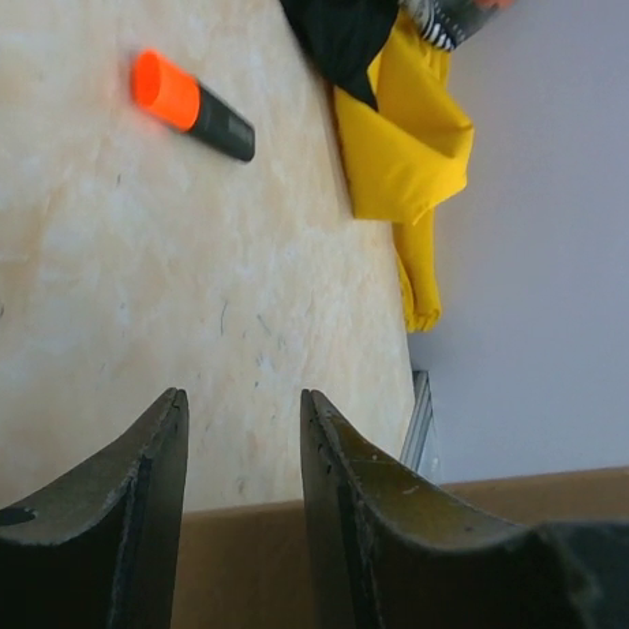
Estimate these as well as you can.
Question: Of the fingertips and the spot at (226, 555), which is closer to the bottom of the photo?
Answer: The spot at (226, 555).

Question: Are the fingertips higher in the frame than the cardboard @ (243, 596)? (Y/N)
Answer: Y.

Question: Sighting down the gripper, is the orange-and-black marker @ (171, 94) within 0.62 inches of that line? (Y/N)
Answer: N.

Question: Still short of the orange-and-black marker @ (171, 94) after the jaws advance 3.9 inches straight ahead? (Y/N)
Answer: Y.

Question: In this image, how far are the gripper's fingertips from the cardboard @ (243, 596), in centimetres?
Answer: 5.0

